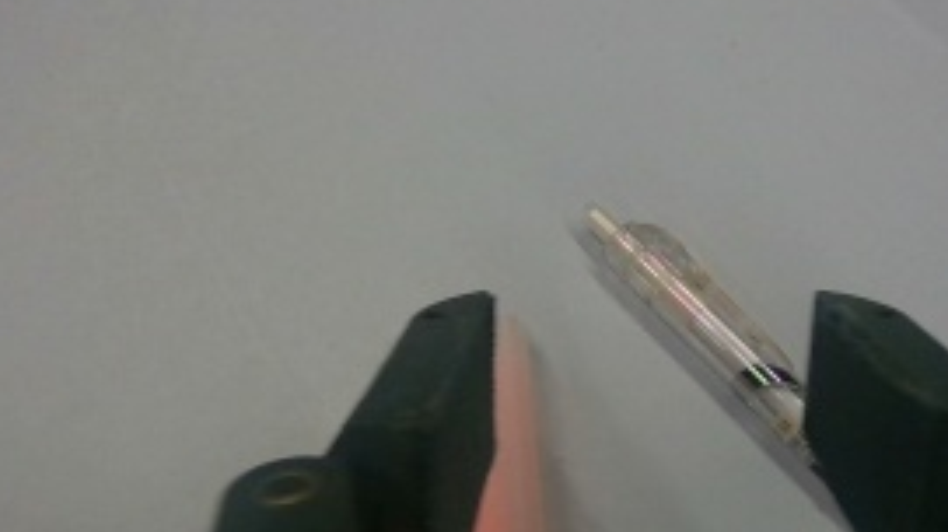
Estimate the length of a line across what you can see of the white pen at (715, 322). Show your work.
Actual size ~ 1.3 cm
Opposite edges: (693, 345), (732, 306)
Size in the image = sqrt((732 - 693)**2 + (345 - 306)**2) = 55 px
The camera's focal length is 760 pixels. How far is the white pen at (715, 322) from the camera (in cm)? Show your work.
Depth = focal length * actual size / size in the image = 760 * 1.3 / 55 = 18.0 cm
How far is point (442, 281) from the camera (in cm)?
18.0
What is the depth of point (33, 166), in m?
0.187
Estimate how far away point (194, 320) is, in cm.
17.2
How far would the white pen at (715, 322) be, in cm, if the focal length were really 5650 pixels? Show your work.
Depth = focal length * actual size / size in the image = 5650 * 1.3 / 55 = 133.5 cm
